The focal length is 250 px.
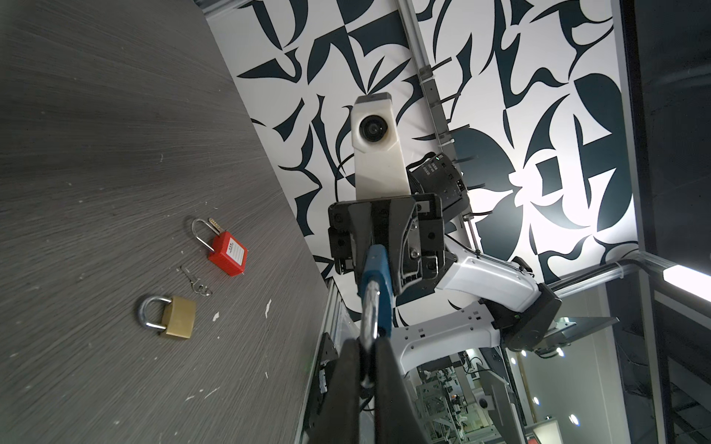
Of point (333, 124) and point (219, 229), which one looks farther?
point (333, 124)

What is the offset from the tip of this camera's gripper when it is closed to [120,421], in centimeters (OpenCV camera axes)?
(-17.8, 9.3, 8.8)

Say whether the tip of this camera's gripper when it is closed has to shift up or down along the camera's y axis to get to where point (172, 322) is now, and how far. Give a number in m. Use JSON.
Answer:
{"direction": "down", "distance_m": 0.046}

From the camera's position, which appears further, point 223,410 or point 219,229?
point 219,229

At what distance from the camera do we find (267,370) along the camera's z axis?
353mm

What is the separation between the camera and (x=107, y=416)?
17.6 cm

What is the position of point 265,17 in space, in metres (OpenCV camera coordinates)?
(-0.245, -0.449, 0.612)

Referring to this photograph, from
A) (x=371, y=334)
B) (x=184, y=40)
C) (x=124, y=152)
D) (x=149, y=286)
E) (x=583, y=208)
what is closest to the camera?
(x=371, y=334)

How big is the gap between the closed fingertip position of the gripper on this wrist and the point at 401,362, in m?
0.391

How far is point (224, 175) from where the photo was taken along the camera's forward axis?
416 mm

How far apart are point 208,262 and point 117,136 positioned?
0.156 metres

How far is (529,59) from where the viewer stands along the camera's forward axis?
640mm

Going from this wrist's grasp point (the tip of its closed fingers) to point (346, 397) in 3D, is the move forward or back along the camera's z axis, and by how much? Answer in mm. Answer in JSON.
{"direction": "back", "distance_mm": 30}

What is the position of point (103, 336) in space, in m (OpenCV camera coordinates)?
(-0.199, 0.088, 0.189)

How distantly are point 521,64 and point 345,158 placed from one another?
1.671 feet

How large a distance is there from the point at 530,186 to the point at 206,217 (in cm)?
79.3

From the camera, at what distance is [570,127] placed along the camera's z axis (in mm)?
680

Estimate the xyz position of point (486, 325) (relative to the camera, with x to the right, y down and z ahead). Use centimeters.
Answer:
(20.2, 17.6, 41.4)

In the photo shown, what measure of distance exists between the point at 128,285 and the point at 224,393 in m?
0.149

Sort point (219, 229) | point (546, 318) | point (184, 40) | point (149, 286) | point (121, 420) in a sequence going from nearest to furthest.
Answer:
point (121, 420) → point (149, 286) → point (219, 229) → point (546, 318) → point (184, 40)

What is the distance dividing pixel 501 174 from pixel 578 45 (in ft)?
1.128

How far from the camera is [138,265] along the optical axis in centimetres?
23.2

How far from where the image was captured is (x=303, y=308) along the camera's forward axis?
20.66 inches

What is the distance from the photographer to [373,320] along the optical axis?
9.2cm

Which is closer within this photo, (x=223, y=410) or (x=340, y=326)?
(x=223, y=410)

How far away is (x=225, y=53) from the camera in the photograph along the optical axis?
0.627 metres

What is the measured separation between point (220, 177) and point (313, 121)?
1.093 feet
